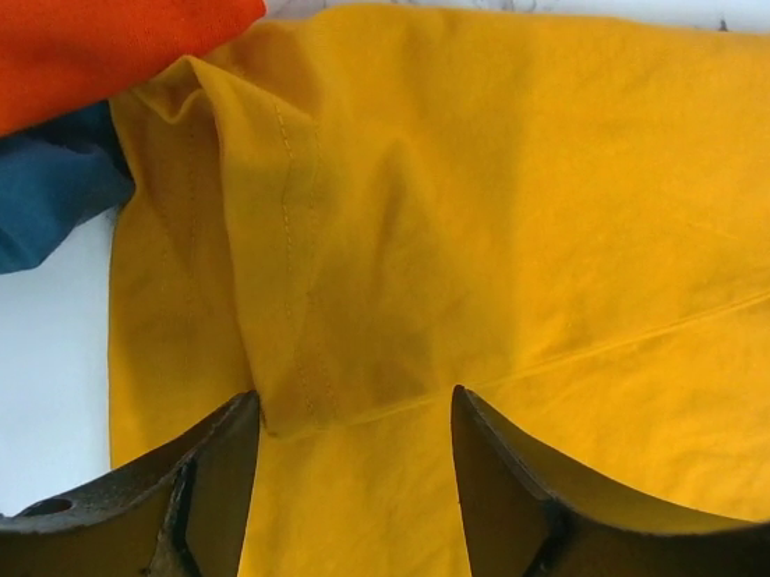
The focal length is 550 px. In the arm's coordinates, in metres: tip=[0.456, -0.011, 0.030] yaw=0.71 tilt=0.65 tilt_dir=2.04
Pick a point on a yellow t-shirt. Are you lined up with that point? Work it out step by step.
Yellow t-shirt: pixel (396, 205)
Spot straight below the gripper: (346, 389)
Gap right in the image ≈ 0.013 m
Gap up in the image ≈ 0.053 m
Image right, in the arm's axes = (cos(yaw), sin(yaw)) = (cos(0.71), sin(0.71)) = (0.758, 0.652)
Image up, in the arm's axes = (-sin(yaw), cos(yaw)) = (-0.652, 0.758)
Move = gap right × image right + gap up × image up = 0.013 × (0.758, 0.652) + 0.053 × (-0.652, 0.758) = (-0.025, 0.049) m
Goal = tip + move = (0.456, -0.011) + (-0.025, 0.049) = (0.431, 0.038) m
Length of the move = √((-0.025)² + 0.049²) = 0.055 m
Lined up (within 0.02 m)? 0.055 ≥ 0.02, so no
